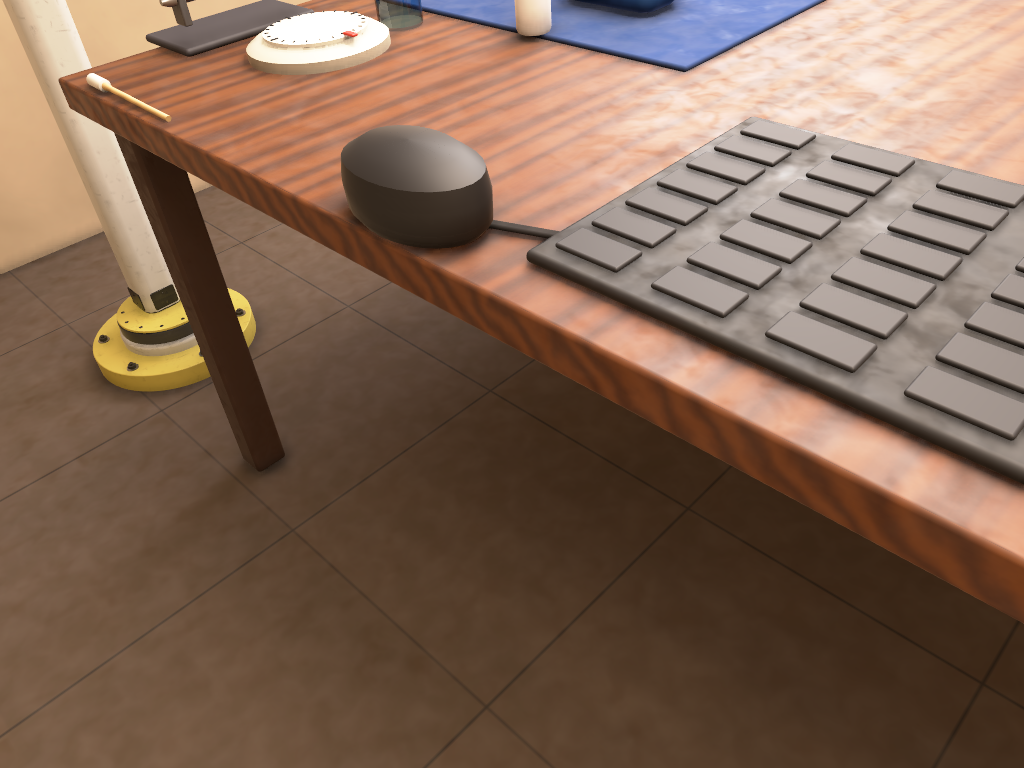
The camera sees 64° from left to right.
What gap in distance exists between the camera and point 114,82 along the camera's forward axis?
1.08m

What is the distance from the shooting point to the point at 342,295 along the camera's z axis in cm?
204.5

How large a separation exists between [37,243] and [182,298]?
1.24m

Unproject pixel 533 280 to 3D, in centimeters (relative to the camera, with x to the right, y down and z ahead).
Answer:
(1.7, -8.2, 64.7)

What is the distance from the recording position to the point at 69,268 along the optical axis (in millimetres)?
2245

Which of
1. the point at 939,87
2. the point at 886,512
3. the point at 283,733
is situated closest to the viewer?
the point at 886,512

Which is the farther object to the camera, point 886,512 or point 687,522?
point 687,522

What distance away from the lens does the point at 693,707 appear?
1.16 meters

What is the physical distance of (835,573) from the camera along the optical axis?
4.316ft

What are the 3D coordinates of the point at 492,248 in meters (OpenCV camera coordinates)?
(-0.016, -0.114, 0.689)

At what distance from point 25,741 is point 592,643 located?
84.5 centimetres

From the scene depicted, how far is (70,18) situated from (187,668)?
3.823ft

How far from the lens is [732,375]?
54.2 cm

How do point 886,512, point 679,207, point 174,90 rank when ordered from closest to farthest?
1. point 886,512
2. point 679,207
3. point 174,90

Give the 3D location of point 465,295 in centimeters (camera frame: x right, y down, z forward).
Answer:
(-3.8, -7.2, 66.1)

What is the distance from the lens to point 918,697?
114.8 centimetres

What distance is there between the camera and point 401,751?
1.14 m

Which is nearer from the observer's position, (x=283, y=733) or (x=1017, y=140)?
(x=1017, y=140)

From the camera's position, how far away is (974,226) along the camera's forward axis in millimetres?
640

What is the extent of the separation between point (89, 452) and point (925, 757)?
156.6cm

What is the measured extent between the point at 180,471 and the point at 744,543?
1.07 m

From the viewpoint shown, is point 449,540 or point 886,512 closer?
point 886,512

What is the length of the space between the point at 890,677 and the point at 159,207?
4.171ft
